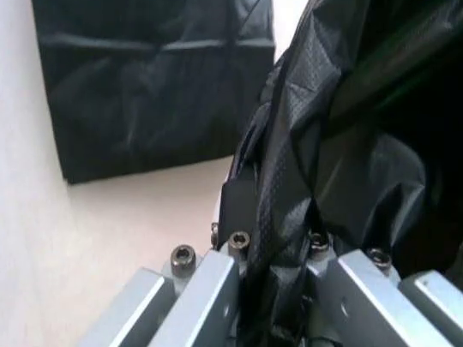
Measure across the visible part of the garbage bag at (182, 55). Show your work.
Actual size ~ 29.6 cm
Edge pixels: (44, 75), (273, 43)
Size in pixels = sqrt((273 - 44)**2 + (75 - 43)**2) = 231 px
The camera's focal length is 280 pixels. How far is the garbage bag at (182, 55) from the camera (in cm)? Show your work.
Depth = focal length * actual size / size in pixels = 280 * 29.6 / 231 = 35.9 cm
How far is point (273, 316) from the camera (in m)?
0.09
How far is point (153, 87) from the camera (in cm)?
34.4
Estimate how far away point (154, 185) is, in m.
0.40
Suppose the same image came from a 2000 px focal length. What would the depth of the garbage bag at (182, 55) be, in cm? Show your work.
Depth = focal length * actual size / size in pixels = 2000 * 29.6 / 231 = 256.3 cm
